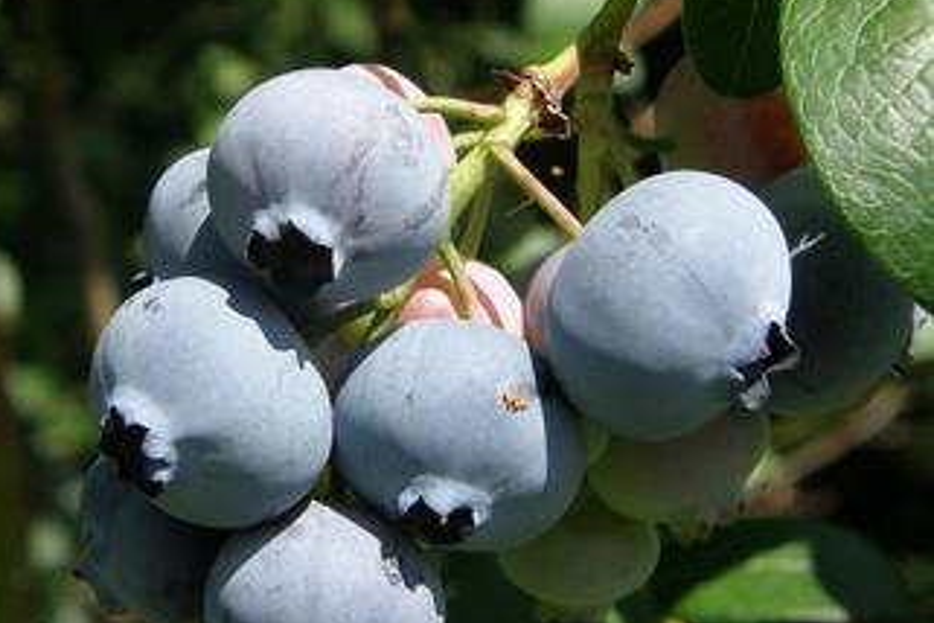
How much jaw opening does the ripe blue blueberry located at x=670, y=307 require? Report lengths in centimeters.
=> 1.6 cm
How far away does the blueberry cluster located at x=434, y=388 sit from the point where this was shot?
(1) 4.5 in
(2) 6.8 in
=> 2
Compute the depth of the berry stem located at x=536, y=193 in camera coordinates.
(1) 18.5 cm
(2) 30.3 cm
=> 1
